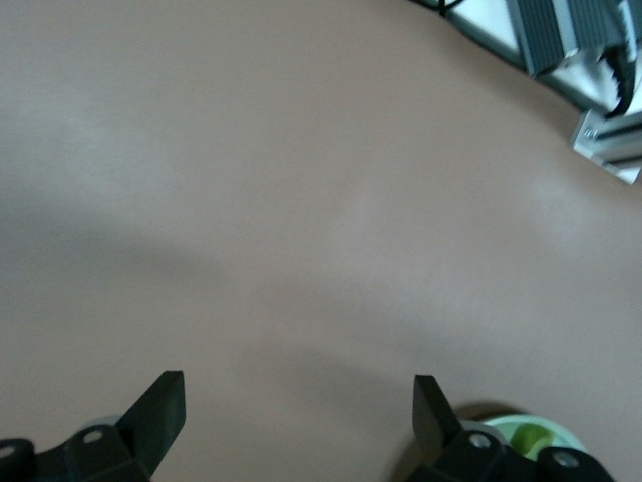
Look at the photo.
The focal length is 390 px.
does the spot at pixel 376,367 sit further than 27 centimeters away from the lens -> Yep.
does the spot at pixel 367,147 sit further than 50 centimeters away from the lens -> Nope.
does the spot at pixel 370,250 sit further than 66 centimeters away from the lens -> Nope.
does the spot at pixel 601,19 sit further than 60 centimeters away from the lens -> Nope.
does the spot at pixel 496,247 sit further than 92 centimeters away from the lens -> Nope.
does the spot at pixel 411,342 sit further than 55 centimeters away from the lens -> Nope.
